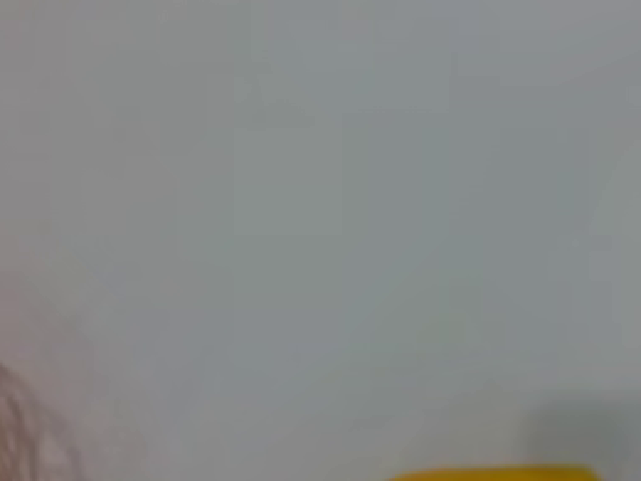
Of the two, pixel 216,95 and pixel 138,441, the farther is pixel 216,95.
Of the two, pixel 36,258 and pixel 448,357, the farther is pixel 36,258.
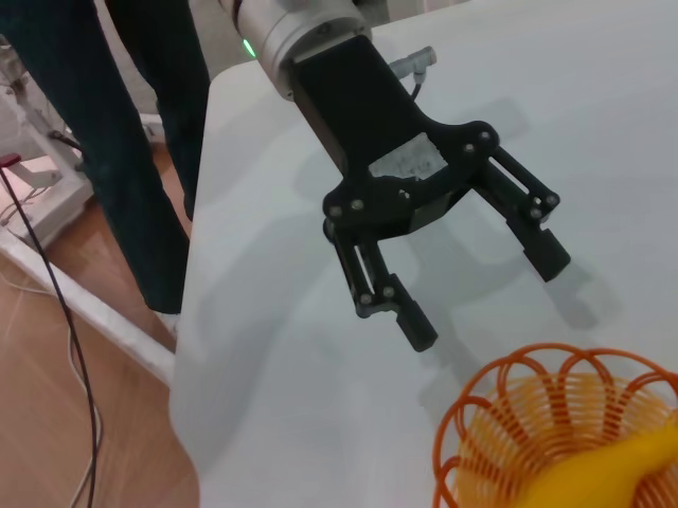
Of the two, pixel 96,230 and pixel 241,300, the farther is pixel 96,230.
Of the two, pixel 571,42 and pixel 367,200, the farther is pixel 571,42.
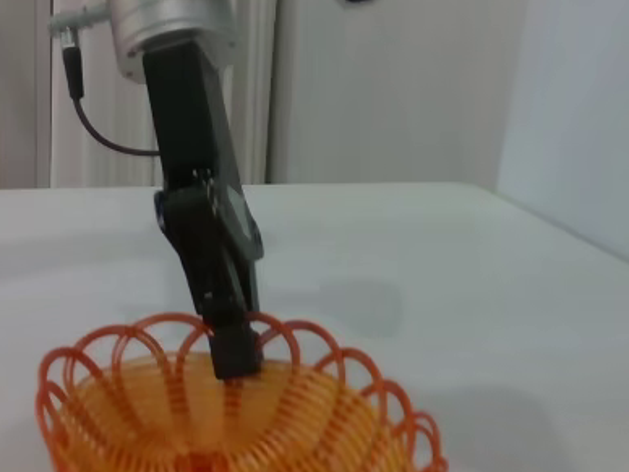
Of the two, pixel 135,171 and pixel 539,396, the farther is pixel 135,171.
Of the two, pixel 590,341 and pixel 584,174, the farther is pixel 584,174.
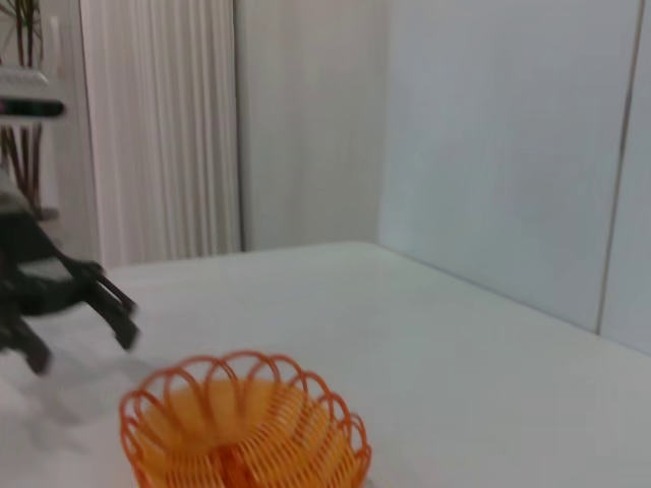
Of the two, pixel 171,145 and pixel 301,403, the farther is pixel 171,145.
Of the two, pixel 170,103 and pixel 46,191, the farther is pixel 46,191.
